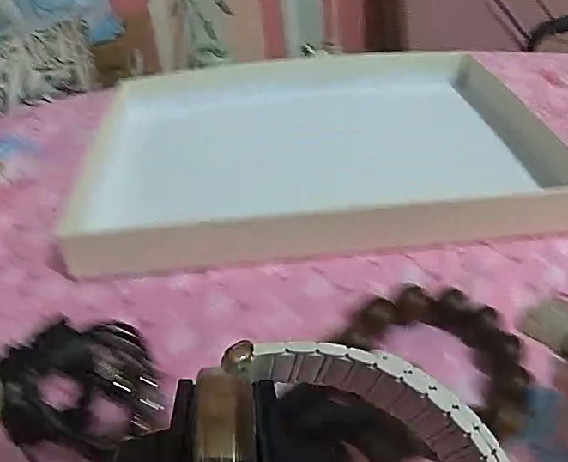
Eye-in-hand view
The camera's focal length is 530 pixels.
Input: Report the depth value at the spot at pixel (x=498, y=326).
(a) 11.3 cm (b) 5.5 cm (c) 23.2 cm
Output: c
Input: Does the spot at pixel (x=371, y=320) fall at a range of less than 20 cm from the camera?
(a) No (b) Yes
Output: a
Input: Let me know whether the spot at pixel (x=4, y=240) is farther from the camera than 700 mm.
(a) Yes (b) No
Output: b
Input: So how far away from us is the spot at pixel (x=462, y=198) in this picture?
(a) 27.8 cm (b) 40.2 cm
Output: a
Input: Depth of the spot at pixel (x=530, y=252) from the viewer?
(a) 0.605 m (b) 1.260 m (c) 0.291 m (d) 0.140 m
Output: c
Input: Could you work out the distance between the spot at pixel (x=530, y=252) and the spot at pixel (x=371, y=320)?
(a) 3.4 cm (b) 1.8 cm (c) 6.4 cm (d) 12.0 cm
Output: d
